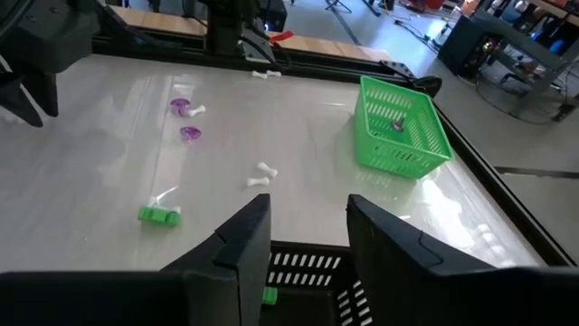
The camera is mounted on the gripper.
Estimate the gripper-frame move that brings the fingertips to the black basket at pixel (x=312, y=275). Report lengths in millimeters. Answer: Right by 10 millimeters, down by 118 millimeters and forward by 97 millimeters
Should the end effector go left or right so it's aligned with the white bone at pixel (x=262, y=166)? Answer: Left
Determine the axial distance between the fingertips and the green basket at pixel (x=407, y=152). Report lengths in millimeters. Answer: 238 millimeters
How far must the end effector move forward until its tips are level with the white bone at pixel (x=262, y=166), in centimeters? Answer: 22.0 centimeters
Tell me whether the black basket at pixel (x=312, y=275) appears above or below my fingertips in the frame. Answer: Below
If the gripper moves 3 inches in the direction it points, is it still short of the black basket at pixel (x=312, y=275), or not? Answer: Yes
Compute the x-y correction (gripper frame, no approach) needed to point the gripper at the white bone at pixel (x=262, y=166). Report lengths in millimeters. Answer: Left by 40 millimeters and down by 70 millimeters
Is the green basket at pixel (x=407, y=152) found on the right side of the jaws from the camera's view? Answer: Yes
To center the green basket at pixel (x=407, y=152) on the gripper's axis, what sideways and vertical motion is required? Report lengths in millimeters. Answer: Right by 133 millimeters and down by 60 millimeters
